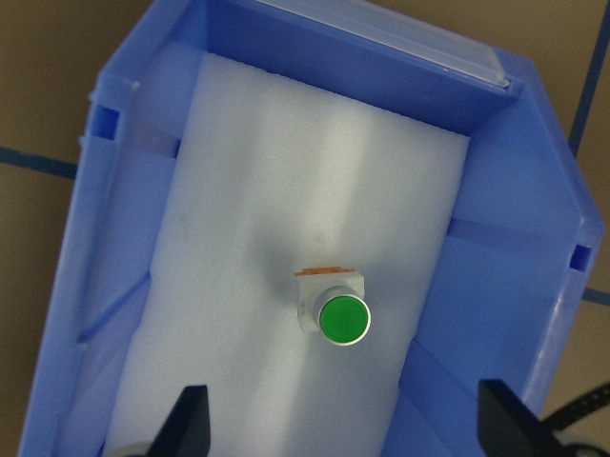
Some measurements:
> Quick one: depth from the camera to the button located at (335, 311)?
24.1 centimeters, roughly.
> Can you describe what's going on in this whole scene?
A blue plastic bin, seen from above, has a white padded-looking sheet lining its bottom, and a small white piece with a green top and an orange-brown edge sits on it. Dark gripper fingers show at the bottom of the view. Around the bin is a brown surface crossed by dark blue lines.
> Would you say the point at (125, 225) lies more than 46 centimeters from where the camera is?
nope
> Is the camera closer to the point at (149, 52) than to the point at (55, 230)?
yep
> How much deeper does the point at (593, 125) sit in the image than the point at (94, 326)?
Just about 11.7 centimeters.
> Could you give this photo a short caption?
Small component in a blue bin
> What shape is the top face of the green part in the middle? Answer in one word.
Circle
